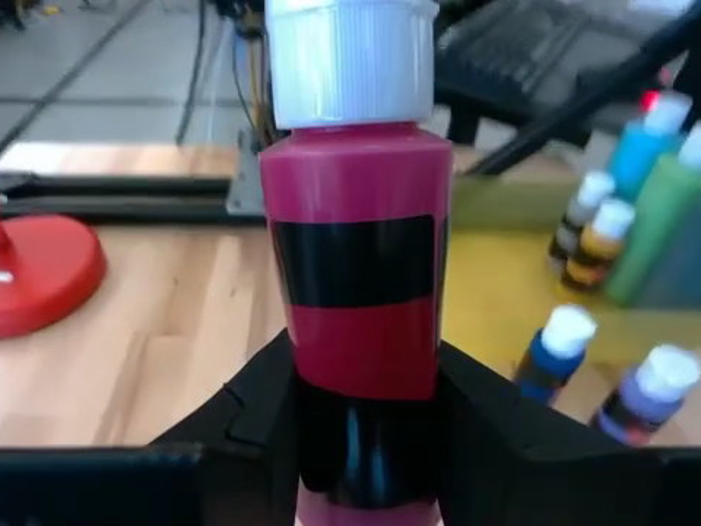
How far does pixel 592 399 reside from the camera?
1.268 ft

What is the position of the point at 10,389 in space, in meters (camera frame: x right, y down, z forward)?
(-0.267, 0.099, 0.349)

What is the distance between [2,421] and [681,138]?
588mm

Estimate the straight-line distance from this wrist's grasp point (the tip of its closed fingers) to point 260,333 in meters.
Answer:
0.313

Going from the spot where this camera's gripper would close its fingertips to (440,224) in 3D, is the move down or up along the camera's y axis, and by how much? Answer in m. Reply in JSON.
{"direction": "up", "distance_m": 0.026}

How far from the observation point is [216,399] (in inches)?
2.78

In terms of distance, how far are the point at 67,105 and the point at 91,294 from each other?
260.3 centimetres

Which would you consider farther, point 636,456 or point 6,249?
point 6,249

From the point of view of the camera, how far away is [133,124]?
2377 millimetres

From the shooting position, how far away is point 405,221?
0.239ft

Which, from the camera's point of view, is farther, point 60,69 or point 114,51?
point 114,51

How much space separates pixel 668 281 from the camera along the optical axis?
0.388 m

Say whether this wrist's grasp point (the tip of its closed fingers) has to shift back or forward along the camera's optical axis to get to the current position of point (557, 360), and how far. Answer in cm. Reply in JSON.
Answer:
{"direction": "forward", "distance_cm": 20.9}

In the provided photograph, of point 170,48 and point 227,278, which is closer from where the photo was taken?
point 227,278

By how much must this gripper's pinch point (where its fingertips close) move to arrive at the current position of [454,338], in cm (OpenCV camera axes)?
(8.9, 4.6, 31.2)

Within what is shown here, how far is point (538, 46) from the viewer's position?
73.0 centimetres

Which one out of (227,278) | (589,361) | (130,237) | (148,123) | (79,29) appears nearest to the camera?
(589,361)

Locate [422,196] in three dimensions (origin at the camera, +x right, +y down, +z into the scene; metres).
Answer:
(0.011, -0.010, 0.073)

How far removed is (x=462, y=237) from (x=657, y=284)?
18.5cm

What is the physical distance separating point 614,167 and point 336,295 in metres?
0.454

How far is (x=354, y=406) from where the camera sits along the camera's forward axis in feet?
0.261

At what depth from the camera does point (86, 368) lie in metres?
0.368

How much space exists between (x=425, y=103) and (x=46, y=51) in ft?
12.634

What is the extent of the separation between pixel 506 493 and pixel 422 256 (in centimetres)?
3.5

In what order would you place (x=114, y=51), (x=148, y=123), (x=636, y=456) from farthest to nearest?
(x=114, y=51)
(x=148, y=123)
(x=636, y=456)

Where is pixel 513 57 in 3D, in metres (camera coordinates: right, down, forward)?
(0.228, -0.290, 0.686)

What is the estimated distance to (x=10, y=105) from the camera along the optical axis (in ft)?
8.063
